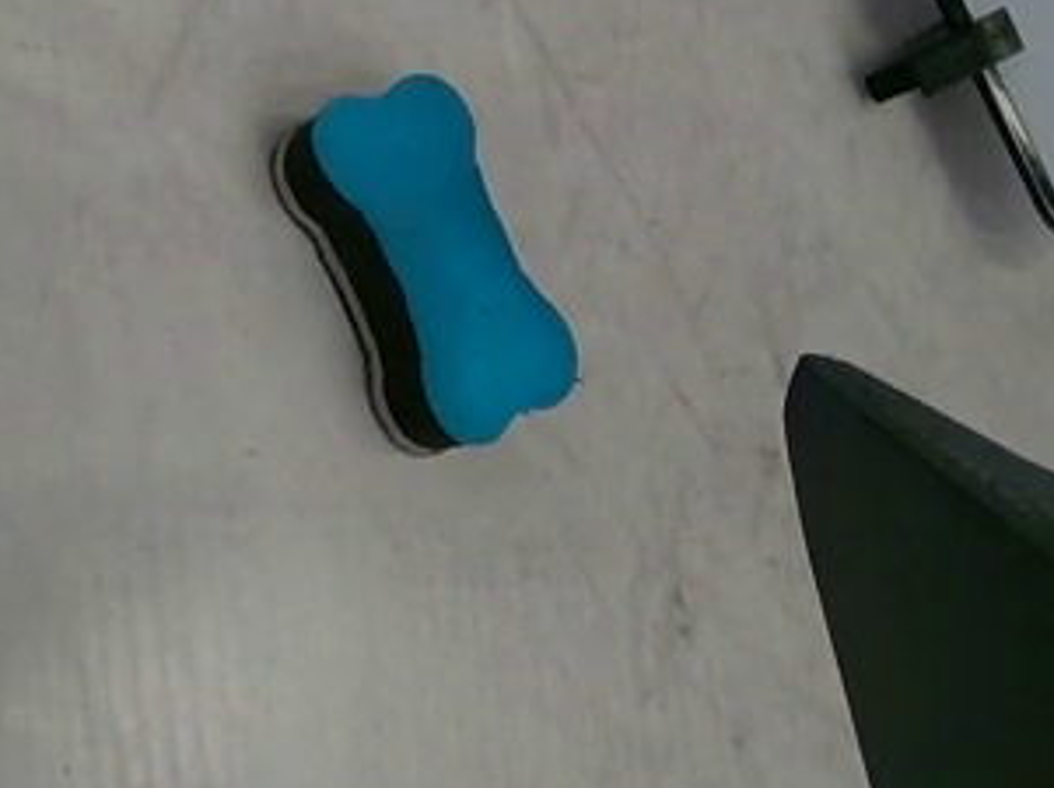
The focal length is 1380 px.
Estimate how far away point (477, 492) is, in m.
0.278
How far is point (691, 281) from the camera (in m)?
0.326
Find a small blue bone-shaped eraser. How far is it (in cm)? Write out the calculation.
Location: (470, 351)
Edges: (348, 98), (501, 432)
Span in pixels = √((501 − 348)² + (432 − 98)²) = 367 px
Actual span ≈ 7.0 cm
Depth = focal length × actual span ÷ span in pixels = 1380 × 7.0 ÷ 367 = 26.3 cm
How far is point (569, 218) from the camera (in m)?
0.311
